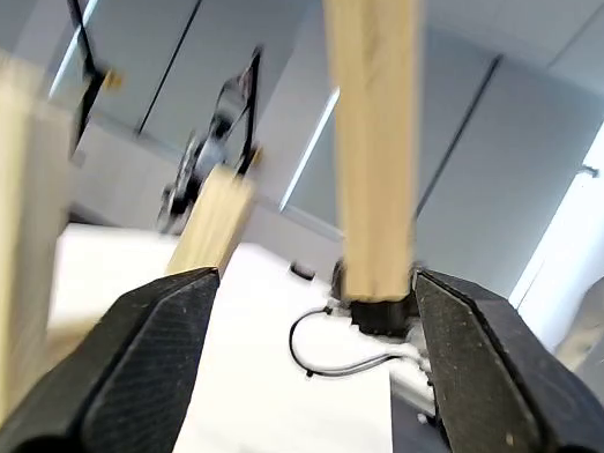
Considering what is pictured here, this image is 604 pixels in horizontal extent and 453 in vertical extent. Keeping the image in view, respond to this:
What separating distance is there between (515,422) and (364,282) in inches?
5.94

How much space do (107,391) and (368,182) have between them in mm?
151

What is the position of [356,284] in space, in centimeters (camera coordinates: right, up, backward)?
(3.2, -3.5, -20.5)

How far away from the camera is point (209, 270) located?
0.10m

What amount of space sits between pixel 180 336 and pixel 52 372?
0.079 feet

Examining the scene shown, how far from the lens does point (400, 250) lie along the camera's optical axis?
0.620ft

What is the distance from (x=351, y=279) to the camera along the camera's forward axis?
0.20 meters

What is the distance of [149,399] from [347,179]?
0.14m

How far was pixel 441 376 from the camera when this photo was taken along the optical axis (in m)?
0.08

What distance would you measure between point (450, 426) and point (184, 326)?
0.205 feet

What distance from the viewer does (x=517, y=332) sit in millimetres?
60

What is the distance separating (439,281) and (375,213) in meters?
0.10

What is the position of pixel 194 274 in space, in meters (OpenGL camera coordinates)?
(-0.027, -0.012, -0.091)

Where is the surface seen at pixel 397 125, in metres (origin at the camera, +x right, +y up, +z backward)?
(0.047, 0.049, -0.173)

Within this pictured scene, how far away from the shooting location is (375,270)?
19.6 cm

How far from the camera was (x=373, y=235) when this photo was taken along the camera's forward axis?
0.621 feet

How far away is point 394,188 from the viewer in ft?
0.59

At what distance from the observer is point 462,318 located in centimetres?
6.8
